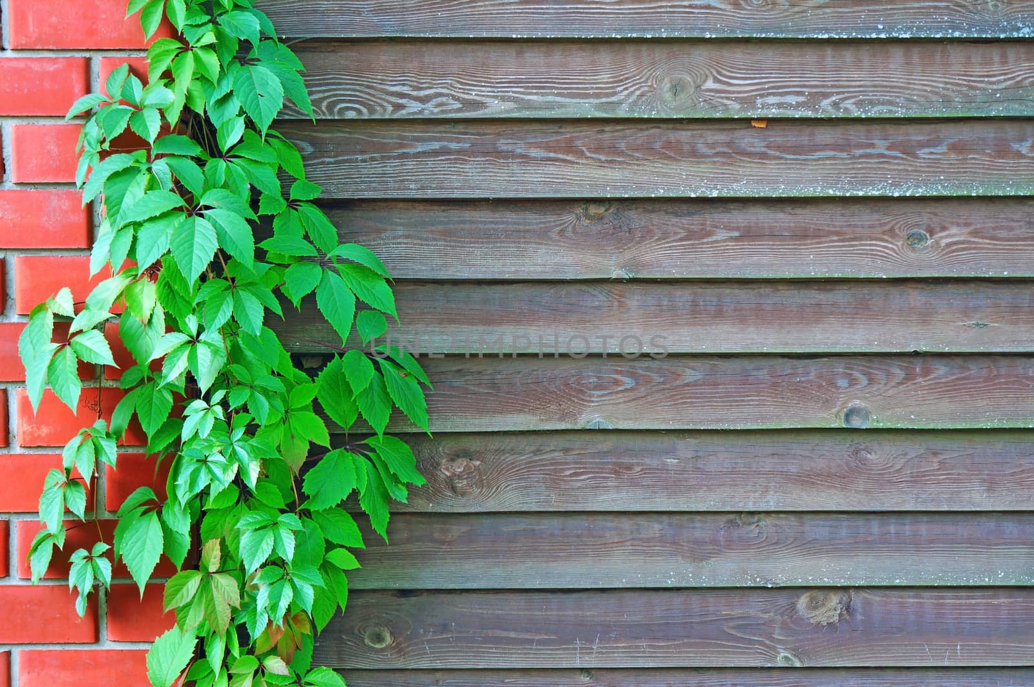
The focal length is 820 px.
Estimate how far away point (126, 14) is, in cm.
114.2
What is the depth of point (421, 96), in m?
1.346
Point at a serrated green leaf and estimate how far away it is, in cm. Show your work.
Position in the image: (143, 547)
Opposite edges: (141, 594), (148, 512)
Size in the image = √((148 − 141)² + (594 − 512)²) = 82 px
Physical size ≈ 11.5 cm
Distance = focal length × physical size / size in the image = 820 × 11.5 / 82 = 115.0 cm
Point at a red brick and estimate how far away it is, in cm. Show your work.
Position in the image: (72, 543)
Opposite edges: (17, 541), (174, 566)
Size in the image = √((174 − 17)² + (566 − 541)²) = 159 px
Physical size ≈ 23.0 cm
Distance = focal length × physical size / size in the image = 820 × 23.0 / 159 = 118.6 cm
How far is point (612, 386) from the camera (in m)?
1.387
